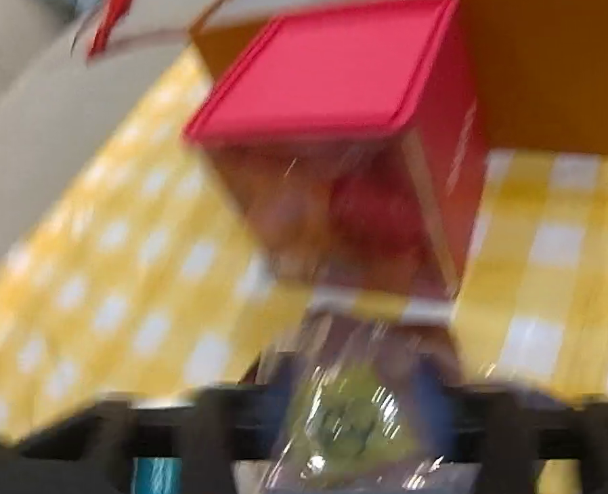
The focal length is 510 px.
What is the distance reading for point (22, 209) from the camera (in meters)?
0.529

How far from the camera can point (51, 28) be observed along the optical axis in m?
1.077

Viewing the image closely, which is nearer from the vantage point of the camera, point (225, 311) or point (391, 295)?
point (391, 295)

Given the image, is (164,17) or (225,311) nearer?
(225,311)

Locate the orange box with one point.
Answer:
(542, 72)

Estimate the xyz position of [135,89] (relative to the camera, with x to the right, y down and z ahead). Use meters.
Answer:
(-0.222, -0.202, 0.614)

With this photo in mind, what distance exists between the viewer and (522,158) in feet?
0.984

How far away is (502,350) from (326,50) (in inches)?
6.82

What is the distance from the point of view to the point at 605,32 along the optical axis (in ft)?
0.697

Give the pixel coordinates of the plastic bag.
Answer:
(359, 419)

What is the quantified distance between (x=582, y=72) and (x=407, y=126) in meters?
0.136

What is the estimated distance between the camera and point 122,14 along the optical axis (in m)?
0.861

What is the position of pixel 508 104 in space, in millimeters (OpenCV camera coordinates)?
(120, -86, 276)

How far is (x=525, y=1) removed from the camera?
0.219m

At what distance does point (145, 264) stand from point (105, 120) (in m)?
0.302

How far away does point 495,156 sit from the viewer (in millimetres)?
310

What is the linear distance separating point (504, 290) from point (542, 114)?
0.364 feet

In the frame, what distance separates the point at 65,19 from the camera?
43.17 inches

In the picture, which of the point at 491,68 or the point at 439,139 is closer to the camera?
the point at 439,139
